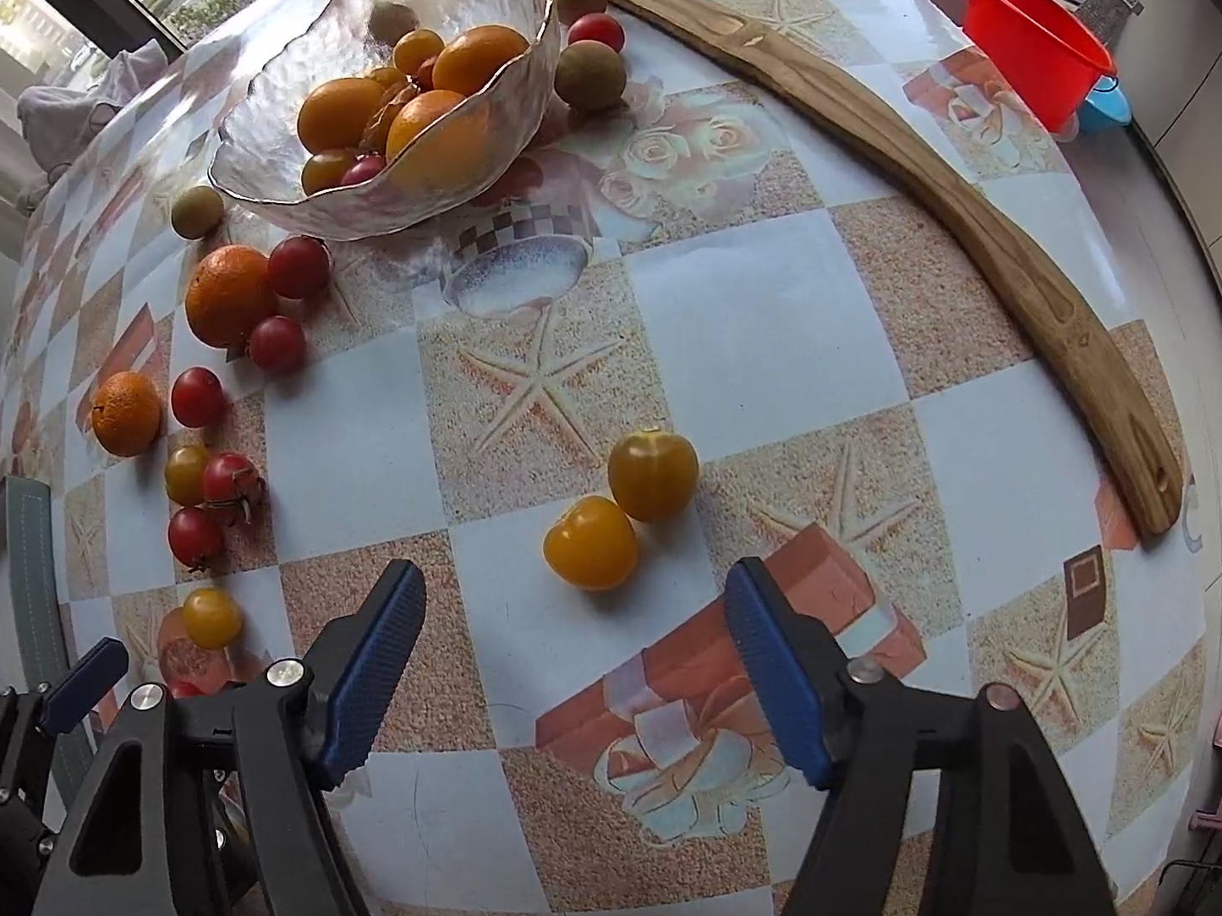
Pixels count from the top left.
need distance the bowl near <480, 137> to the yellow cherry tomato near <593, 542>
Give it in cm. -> 10.9 cm.
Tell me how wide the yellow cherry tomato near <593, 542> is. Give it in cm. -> 2.1 cm.
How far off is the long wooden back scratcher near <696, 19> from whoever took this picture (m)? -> 0.149 m.
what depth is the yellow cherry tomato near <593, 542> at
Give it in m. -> 0.115 m.
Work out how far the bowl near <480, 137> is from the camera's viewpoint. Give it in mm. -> 123 mm.
